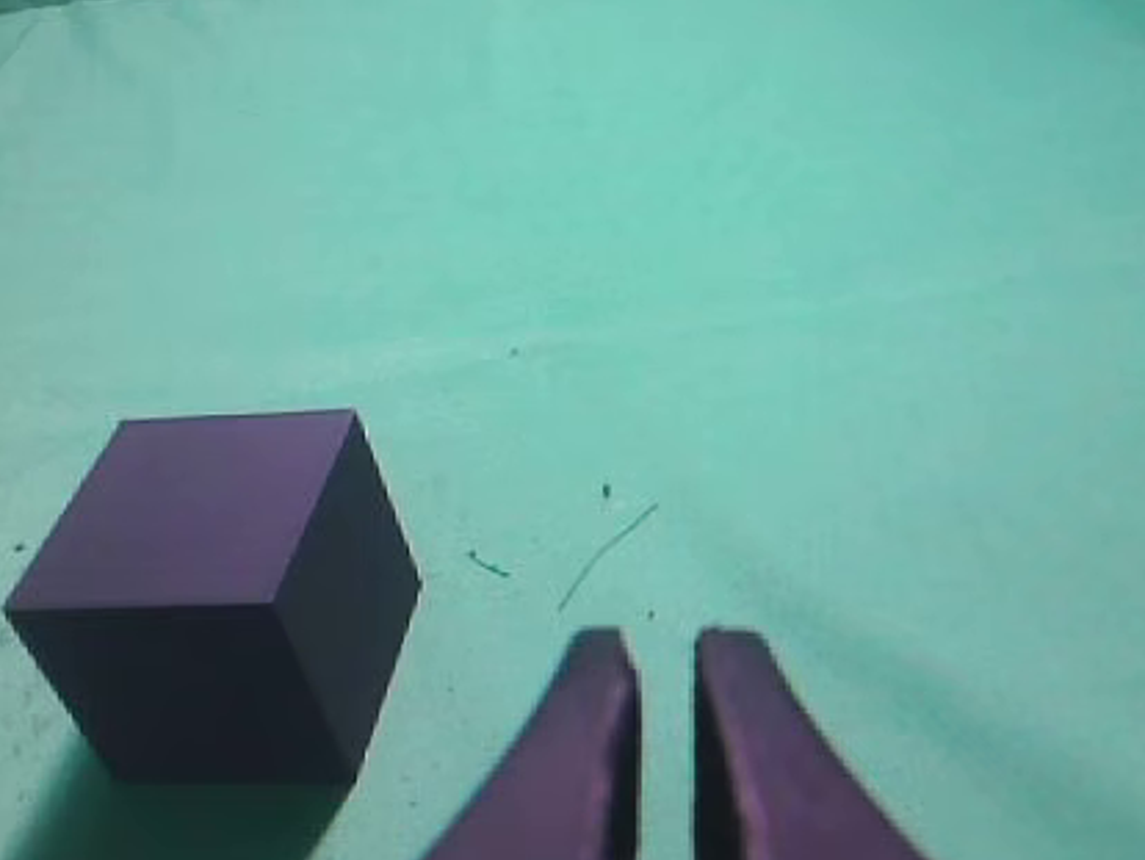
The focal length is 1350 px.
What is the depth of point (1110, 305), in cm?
36.0
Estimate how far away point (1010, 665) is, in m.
0.275
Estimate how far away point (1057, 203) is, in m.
0.401
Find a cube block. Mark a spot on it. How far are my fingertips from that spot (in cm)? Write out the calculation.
Where the fingertips would meet: at (651, 616), depth ≈ 12.1 cm
Cube block: at (217, 590), depth ≈ 24.6 cm
Ahead = object depth - fingertip depth = 24.6 - 12.1 = 12.5 cm
Right of the fingertips ≈ -7.9 cm
Down from the fingertips ≈ 2.1 cm
Distance = sqrt(ahead^2 + right^2 + down^2) = sqrt(12.5^2 + (-7.9)^2 + 2.1^2) = 14.9 cm
